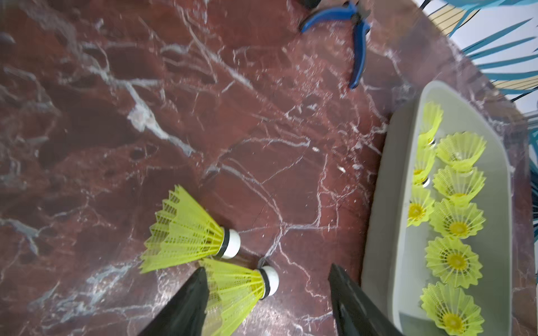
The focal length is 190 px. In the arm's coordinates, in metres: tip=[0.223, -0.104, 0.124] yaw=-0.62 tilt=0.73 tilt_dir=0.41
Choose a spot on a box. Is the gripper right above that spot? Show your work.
Box: pixel (378, 233)
Going straight down, the gripper lands at: (228, 238)
Error right in the picture: about 0.191 m
Error up in the picture: about -0.008 m, after correcting for the viewing angle (in raw pixels, the point is above the landing spot)
Picture right, in the arm's axes = (cos(yaw), sin(yaw)) = (cos(-0.62), sin(-0.62)) = (0.814, -0.581)
Picture up, in the arm's axes = (-sin(yaw), cos(yaw)) = (0.581, 0.814)
Move = error right * picture right + error up * picture up = 0.191 * (0.814, -0.581) + (-0.008) * (0.581, 0.814) = (0.151, -0.117) m
Goal = tip + move = (0.223, -0.104) + (0.151, -0.117) = (0.374, -0.221) m
Length of the move = sqrt(0.151^2 + (-0.117)^2) = 0.191 m
Lined up (within 0.02 m)? 0.191 >= 0.02, so no
